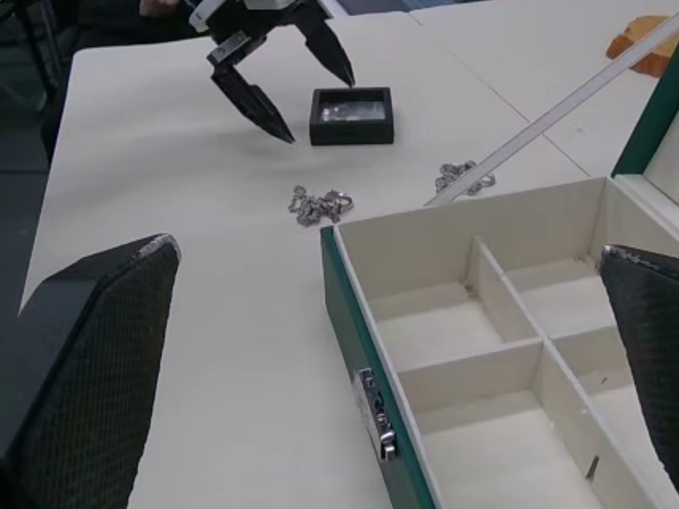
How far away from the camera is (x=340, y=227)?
1.053 ft

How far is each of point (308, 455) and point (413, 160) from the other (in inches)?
10.54

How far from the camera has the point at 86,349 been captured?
0.068 meters

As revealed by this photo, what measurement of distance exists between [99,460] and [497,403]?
0.846ft

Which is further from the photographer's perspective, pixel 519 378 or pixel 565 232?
pixel 565 232

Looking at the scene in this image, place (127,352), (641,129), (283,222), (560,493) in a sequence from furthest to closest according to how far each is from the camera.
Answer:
(283,222)
(641,129)
(560,493)
(127,352)

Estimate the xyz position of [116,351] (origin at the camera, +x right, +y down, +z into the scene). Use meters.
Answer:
(-0.027, 0.012, 0.076)

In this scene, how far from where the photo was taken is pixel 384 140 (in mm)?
507

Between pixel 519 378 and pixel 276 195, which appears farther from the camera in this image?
pixel 276 195

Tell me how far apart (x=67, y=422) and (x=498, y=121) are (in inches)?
20.37

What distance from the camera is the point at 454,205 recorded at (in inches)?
13.25

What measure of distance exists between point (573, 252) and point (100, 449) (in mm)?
345

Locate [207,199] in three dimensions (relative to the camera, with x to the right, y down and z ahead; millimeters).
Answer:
(-98, -41, 455)

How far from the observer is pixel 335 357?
13.28 inches

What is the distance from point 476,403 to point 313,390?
81 millimetres

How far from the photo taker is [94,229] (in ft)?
1.416

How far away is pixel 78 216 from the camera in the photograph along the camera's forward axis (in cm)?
44.3

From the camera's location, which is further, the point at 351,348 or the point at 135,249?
the point at 351,348

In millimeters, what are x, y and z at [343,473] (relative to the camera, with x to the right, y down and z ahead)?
(2, 98, 285)

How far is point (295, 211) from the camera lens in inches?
17.33

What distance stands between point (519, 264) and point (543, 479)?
13.0 cm

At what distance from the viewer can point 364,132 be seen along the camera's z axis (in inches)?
19.70

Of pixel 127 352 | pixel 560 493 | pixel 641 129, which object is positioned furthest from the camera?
pixel 641 129
